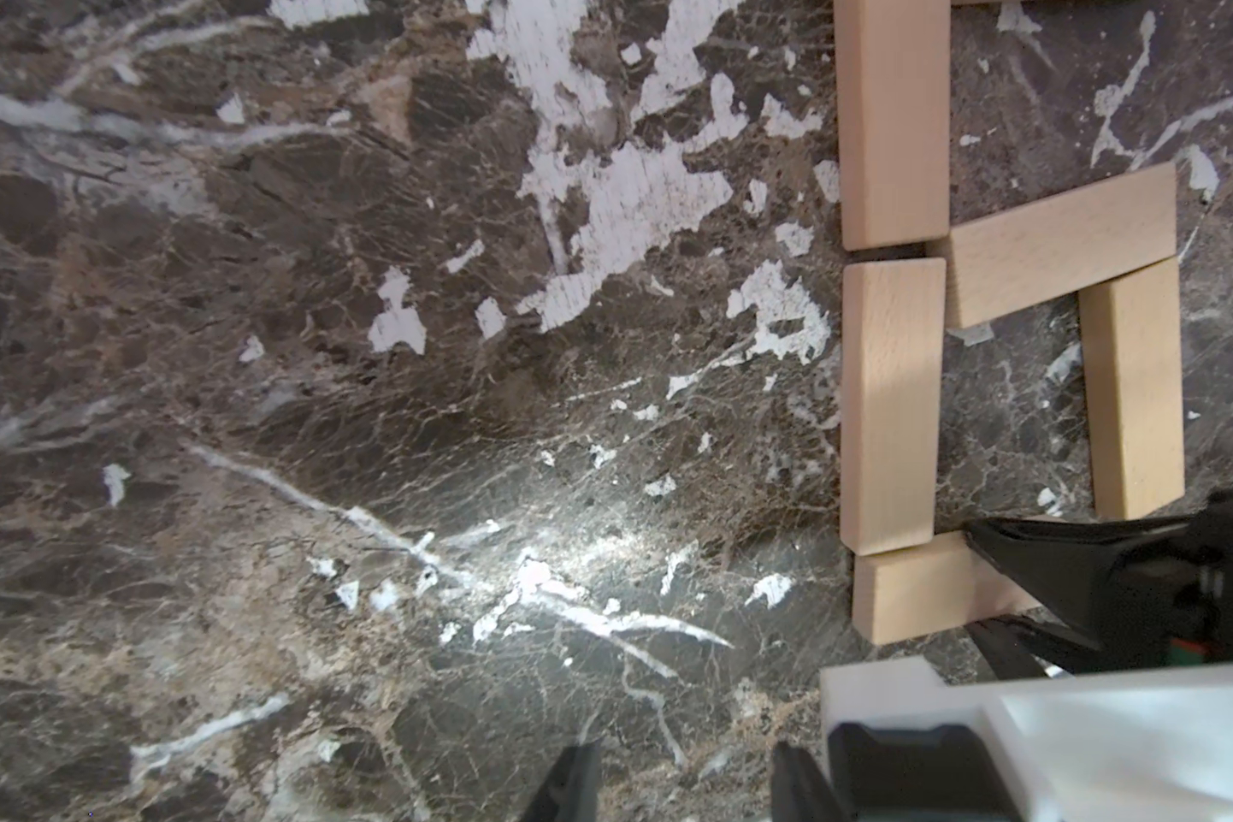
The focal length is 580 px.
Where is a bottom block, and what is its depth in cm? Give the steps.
Position in the image: (915, 599)
Edges: (928, 542), (949, 629)
Apparent size = sqrt((949 - 928)^2 + (629 - 542)^2) = 89 px
Actual size ≈ 3.4 cm
Depth = focal length * actual size / apparent size = 580 * 3.4 / 89 = 22.2 cm
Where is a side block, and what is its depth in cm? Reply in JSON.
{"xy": [1133, 387], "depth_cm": 21.0}
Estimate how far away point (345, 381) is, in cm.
15.6
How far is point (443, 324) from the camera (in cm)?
15.9
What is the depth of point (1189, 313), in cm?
22.6
